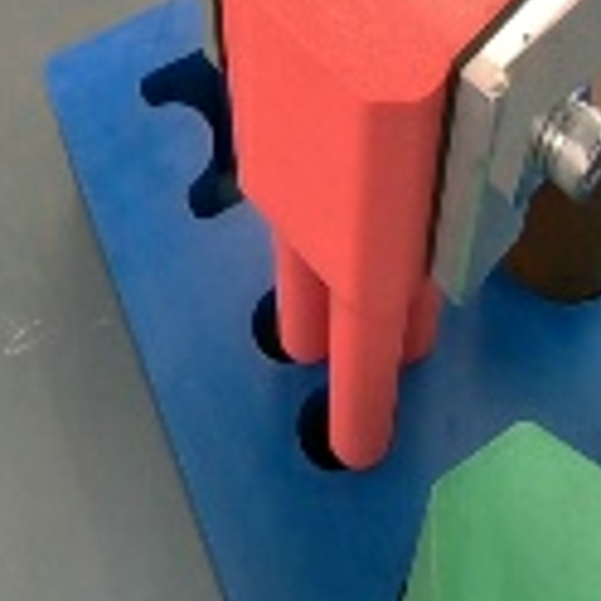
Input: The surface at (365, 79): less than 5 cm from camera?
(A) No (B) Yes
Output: (A)
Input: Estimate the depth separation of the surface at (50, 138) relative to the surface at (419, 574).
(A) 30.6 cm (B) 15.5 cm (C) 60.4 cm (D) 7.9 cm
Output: (B)
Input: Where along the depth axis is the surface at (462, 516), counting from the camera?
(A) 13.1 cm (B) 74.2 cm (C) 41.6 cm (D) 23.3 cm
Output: (A)
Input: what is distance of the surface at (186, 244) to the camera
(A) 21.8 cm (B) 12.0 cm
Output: (A)
